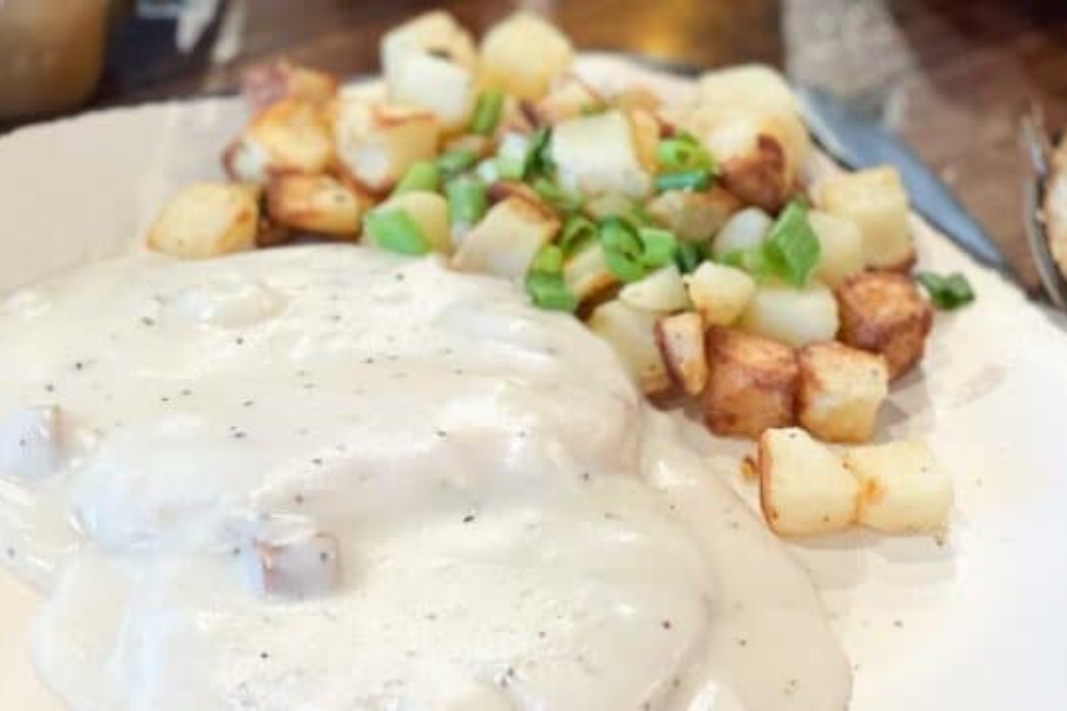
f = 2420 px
The range from the camera to the white sausage gravy is 379 millimetres.
Depth comparison of the diced home fried potato at pixel (747, 384) and the surface at (234, 662): the farther is the diced home fried potato at pixel (747, 384).
The distance from the camera to the surface at (485, 589) is 370 millimetres.
In this image, the depth of the surface at (220, 220) is roughly 457 millimetres.
Looking through the camera, the surface at (664, 309) is about 436 millimetres away.
The distance of the white sausage gravy at pixel (380, 530) from the diced home fried potato at pixel (747, 384) is about 86 millimetres.
